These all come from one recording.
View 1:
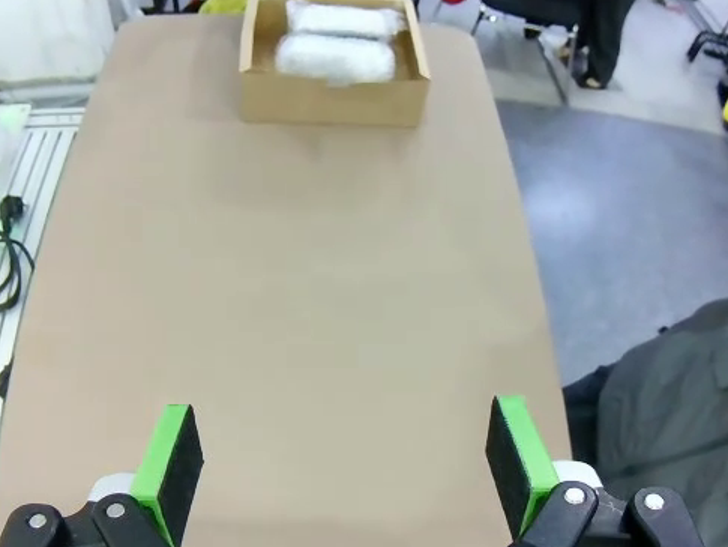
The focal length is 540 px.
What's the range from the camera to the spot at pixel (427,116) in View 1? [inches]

29.6 in

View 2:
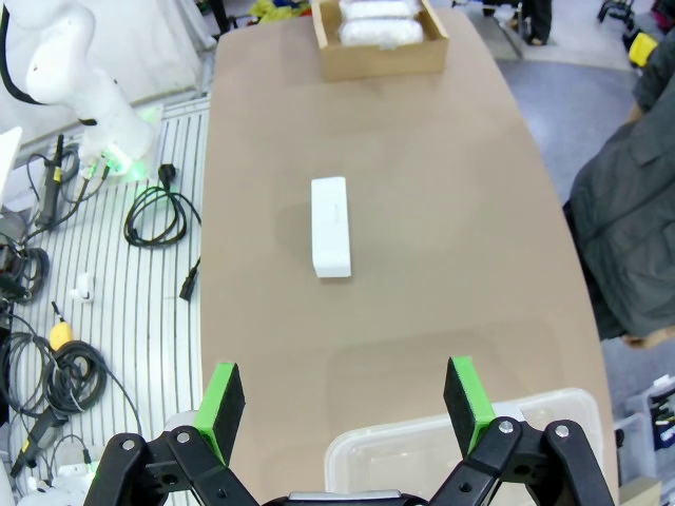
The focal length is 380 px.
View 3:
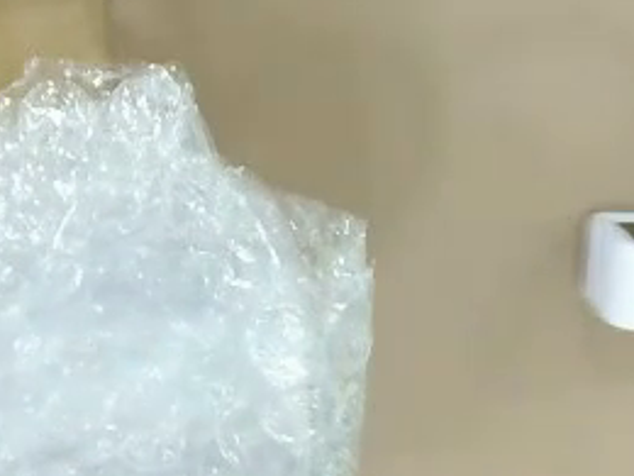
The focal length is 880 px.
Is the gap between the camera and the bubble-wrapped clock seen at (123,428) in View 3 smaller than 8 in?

yes

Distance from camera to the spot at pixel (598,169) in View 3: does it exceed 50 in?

no

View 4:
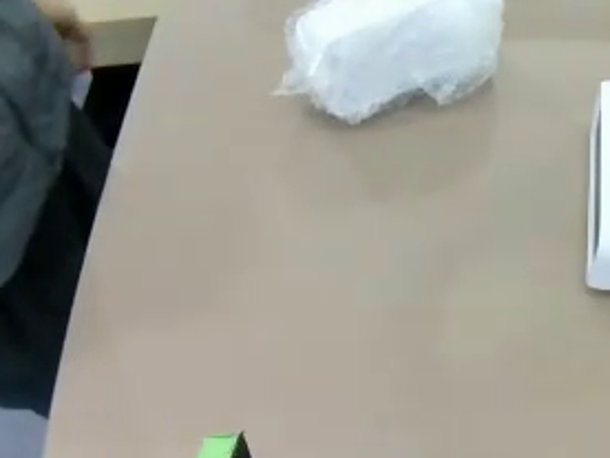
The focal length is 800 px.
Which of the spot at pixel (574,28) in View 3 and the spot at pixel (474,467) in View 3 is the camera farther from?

the spot at pixel (474,467) in View 3

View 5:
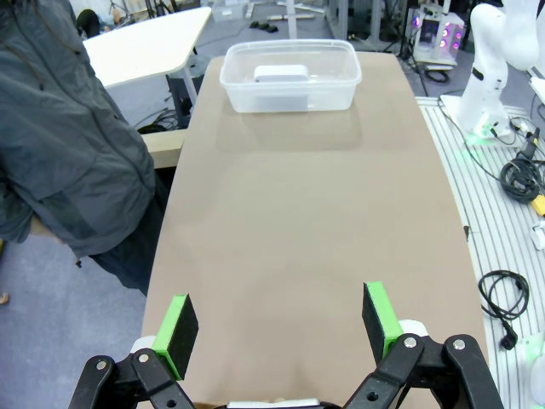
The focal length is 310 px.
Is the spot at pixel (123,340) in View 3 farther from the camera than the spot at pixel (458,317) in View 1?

no

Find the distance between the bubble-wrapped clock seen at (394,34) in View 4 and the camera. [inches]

21.4 in

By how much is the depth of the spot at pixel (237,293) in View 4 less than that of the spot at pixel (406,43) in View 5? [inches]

69.2 in

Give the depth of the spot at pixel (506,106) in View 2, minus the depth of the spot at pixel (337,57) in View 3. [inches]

6.4 in

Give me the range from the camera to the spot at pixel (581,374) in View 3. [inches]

21.6 in

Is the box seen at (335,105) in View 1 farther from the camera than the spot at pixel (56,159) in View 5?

yes

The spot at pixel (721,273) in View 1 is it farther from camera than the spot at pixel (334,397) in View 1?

yes

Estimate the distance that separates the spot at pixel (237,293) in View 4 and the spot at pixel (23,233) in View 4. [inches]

10.4 in

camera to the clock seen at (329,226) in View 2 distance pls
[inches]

19.8 in

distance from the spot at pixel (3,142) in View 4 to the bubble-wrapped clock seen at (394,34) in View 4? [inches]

13.6 in

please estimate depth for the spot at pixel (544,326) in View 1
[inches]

23.9 in

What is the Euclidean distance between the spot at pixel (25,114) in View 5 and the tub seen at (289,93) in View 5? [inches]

21.6 in

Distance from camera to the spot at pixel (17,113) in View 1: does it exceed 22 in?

yes

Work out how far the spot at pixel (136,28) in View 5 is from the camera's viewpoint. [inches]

46.7 in

